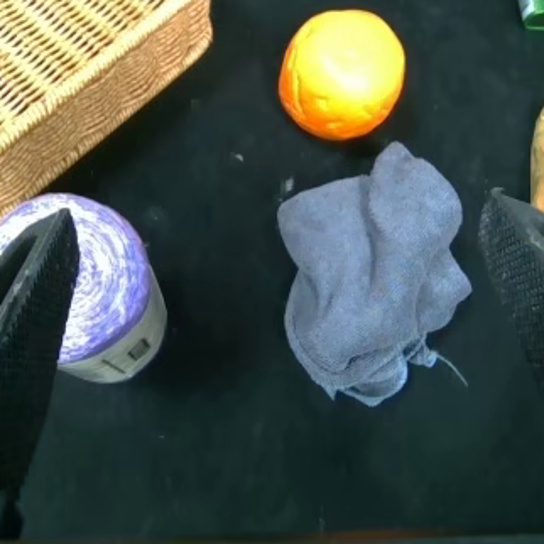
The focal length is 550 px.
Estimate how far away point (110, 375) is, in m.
0.257
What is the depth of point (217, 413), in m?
0.288
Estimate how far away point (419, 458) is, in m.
0.289
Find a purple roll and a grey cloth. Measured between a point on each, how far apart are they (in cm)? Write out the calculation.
Purple roll: pixel (115, 326), depth ≈ 19.3 cm
Grey cloth: pixel (370, 225), depth ≈ 27.6 cm
Gap across the image ≈ 11.7 cm
Depth gap = 27.6 - 19.3 = 8.3 cm
Total distance = √(gap across the image² + depth gap²) = √(11.7² + 8.3²) = 14.3 cm
